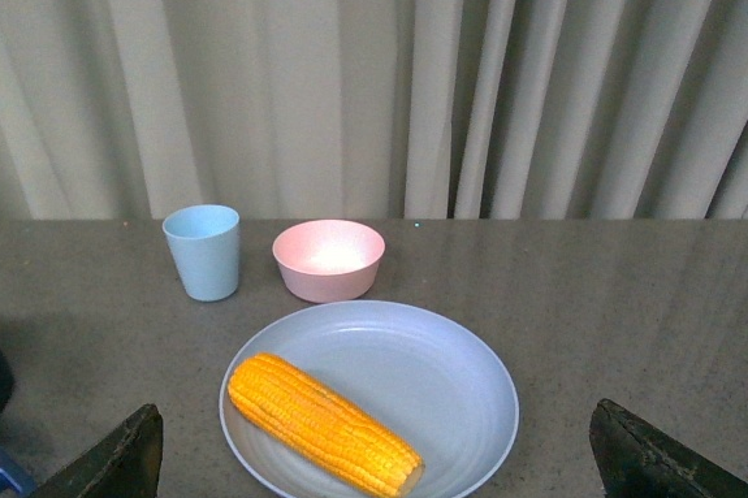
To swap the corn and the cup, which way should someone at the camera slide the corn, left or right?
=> left
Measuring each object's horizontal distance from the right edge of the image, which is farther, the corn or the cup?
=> the cup
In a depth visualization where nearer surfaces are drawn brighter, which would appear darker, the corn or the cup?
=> the cup
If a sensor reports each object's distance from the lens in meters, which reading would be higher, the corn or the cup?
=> the cup
